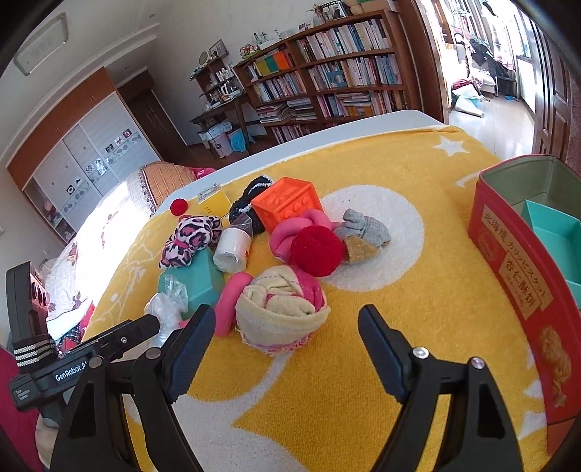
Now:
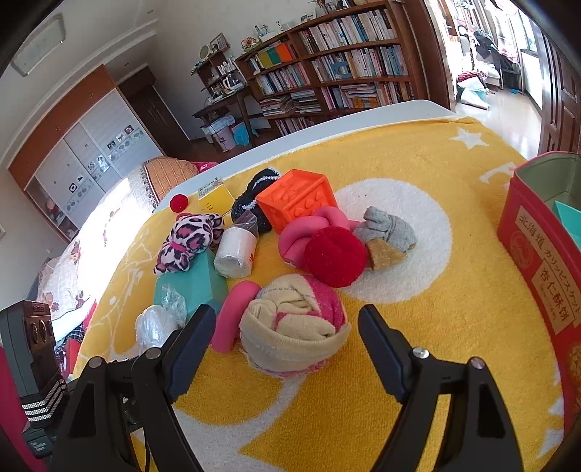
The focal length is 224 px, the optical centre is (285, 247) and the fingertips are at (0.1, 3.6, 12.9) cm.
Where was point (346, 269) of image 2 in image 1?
[325, 260]
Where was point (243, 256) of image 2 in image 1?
[239, 252]
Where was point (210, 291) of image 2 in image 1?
[210, 283]
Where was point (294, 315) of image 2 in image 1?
[280, 295]
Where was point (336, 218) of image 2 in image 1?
[319, 219]
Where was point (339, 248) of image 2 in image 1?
[318, 242]
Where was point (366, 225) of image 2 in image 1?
[344, 225]
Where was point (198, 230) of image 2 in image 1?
[200, 229]
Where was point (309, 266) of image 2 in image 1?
[294, 259]
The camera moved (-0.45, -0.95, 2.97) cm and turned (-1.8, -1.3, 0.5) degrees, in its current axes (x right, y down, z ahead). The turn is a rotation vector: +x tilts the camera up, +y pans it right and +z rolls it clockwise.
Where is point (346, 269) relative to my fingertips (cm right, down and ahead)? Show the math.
In image 1: (325, 260)
Lens distortion: too large to triangulate
Estimated depth: about 13.6 cm
Right of the camera = (x - centre x) * depth / focal length = (346 - 285) * 13.6 / 224 = 3.7 cm
Down from the camera = (y - centre y) * depth / focal length = (269 - 247) * 13.6 / 224 = 1.3 cm
From the fingertips = (right, down, depth) - fingertips = (3.7, 1.3, 13.6) - (0.1, 3.6, 12.9) = (3.6, -2.3, 0.7) cm
Would the fingertips close on that exact spot? no
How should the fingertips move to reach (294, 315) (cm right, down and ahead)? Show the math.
In image 1: (280, 295)
Lens distortion: small
Without the rotation = (280, 295) rotated by (1.8, 1.3, -0.5) degrees = (285, 288)
Parallax in y = 288 - 315 = -27 px
Pixels from centre = 288 - 247 = 41 px
Depth = (focal length * move down - pixels from centre * move ahead) / parallax = (224 * (-0.95) - 41 * 2.97) / (-27) = (-212.8 - 121.77) / (-27) = -334.57 / (-27) = 12.4 cm
Right of the camera = (x - centre x) * depth / focal length = (294 - 285) * 12.4 / 224 = 0.5 cm
Down from the camera = (y - centre y) * depth / focal length = (315 - 247) * 12.4 / 224 = 3.8 cm
From the fingertips = (right, down, depth) - fingertips = (0.5, 3.8, 12.4) - (0.1, 3.6, 12.9) = (0.4, 0.2, -0.5) cm
Would the fingertips close on that exact spot? yes
